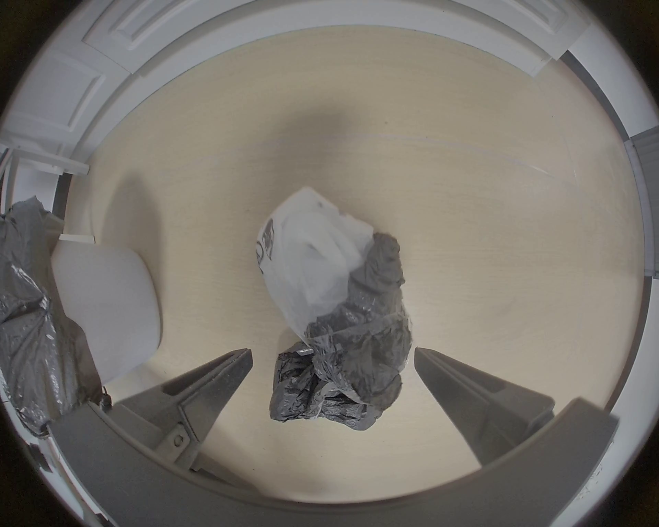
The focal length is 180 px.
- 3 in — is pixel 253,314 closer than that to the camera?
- no
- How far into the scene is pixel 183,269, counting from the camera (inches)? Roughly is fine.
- 7 in
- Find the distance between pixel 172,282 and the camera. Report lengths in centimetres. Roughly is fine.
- 18 cm
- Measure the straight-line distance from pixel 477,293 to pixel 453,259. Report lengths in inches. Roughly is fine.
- 2 in
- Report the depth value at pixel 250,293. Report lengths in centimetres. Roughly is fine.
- 17 cm
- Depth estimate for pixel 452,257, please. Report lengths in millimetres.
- 144 mm
